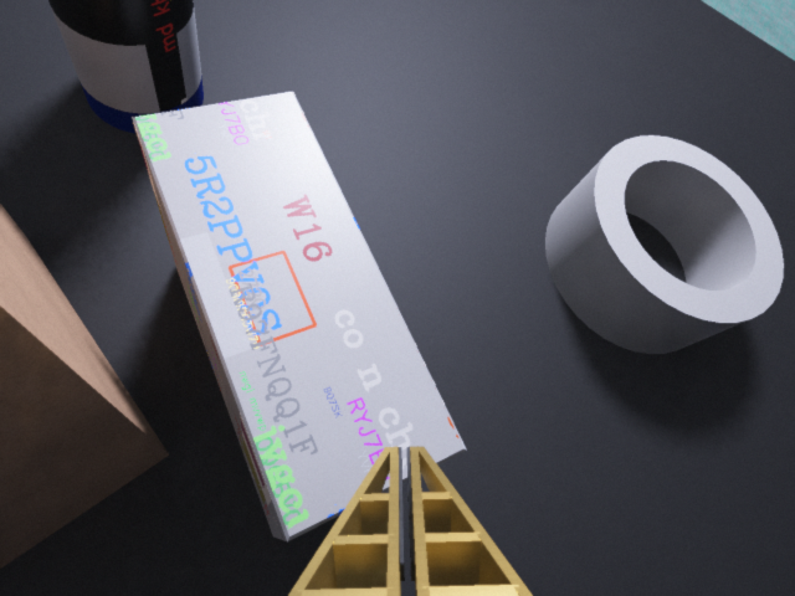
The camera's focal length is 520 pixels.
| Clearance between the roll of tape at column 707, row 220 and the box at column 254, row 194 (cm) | 13.0 cm |
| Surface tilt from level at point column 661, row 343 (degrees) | 90 deg |
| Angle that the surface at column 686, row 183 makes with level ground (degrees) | 90 deg |
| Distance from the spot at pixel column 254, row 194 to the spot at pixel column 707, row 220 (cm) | 26.0 cm |
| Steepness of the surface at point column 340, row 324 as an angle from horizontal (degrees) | 0 deg |
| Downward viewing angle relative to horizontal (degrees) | 62 deg |
